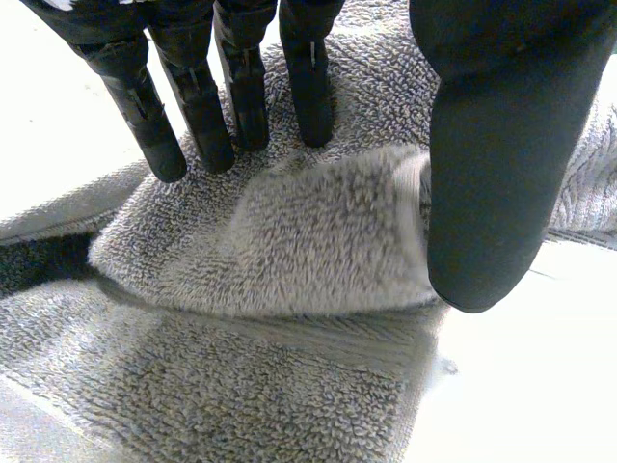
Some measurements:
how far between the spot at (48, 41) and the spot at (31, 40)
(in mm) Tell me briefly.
The Euclidean distance from the spot at (48, 41) to the spot at (31, 40) measures 21 millimeters.
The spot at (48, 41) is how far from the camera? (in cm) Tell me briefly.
The camera sees the spot at (48, 41) at a depth of 56.0 centimeters.
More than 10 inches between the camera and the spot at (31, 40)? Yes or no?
yes
